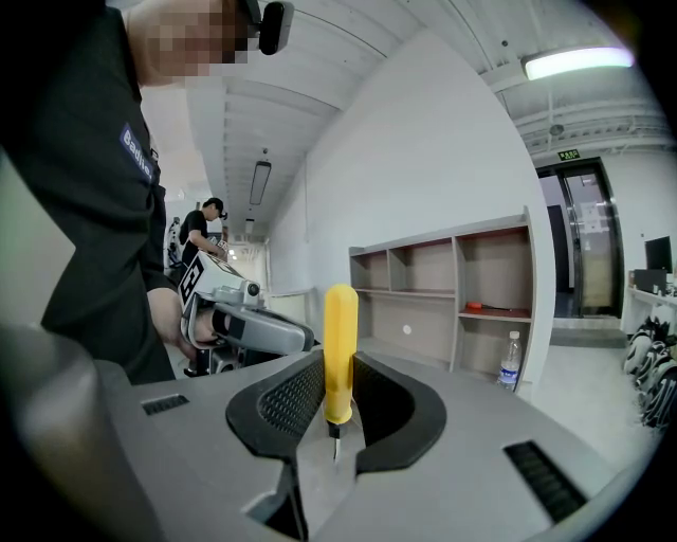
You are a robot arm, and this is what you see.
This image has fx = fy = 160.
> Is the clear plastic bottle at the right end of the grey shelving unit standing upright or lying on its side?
The clear plastic bottle is standing upright.
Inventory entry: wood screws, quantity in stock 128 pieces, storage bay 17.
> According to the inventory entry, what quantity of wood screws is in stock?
The quantity of wood screws in stock is 128 pieces.
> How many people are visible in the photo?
Two people
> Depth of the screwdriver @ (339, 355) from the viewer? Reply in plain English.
The image puts the screwdriver @ (339, 355) at a depth of 3.8 in.
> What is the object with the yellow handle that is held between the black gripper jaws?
A screwdriver
